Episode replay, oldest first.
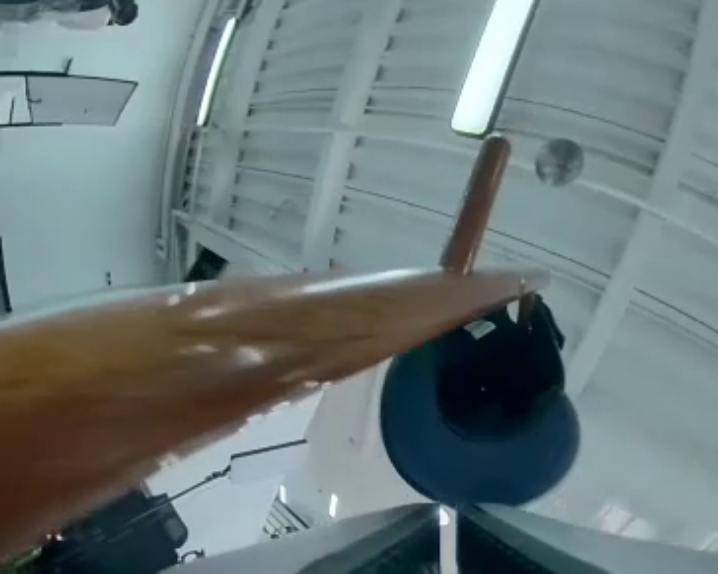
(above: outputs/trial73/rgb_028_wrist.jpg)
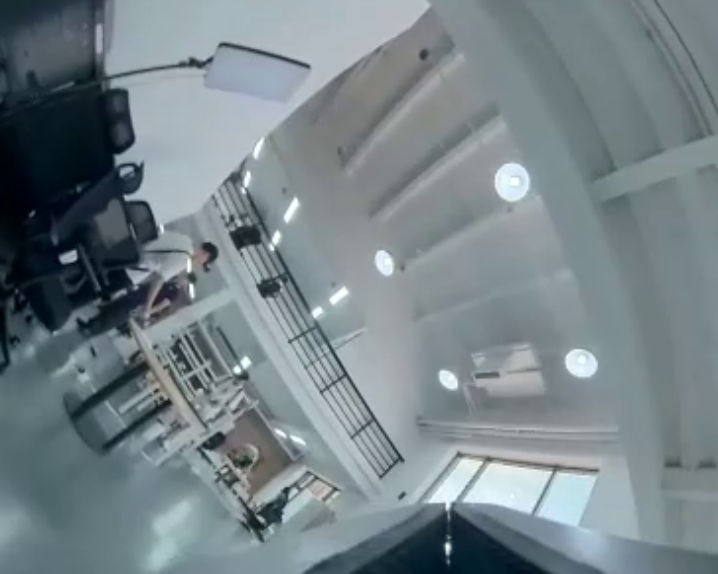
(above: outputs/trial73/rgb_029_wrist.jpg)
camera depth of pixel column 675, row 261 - 3.0 feet
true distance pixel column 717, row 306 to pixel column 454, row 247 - 16.5 feet
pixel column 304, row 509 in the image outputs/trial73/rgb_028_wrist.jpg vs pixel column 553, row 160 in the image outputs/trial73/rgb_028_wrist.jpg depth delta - 19.2 feet
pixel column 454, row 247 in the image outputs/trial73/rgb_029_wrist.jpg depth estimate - 18.8 feet
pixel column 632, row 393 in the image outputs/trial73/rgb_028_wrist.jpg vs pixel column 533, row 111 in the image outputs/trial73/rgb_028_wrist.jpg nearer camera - pixel column 632, row 393 in the image outputs/trial73/rgb_028_wrist.jpg
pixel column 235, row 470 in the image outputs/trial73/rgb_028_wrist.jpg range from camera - 4.3 feet
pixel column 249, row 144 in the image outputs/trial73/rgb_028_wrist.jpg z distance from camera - 10.3 feet
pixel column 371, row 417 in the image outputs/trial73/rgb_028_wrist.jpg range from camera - 21.3 feet
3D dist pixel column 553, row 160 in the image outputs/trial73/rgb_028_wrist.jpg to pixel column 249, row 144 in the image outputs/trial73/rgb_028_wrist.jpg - 9.8 feet
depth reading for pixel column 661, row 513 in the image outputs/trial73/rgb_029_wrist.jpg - 3.0 feet
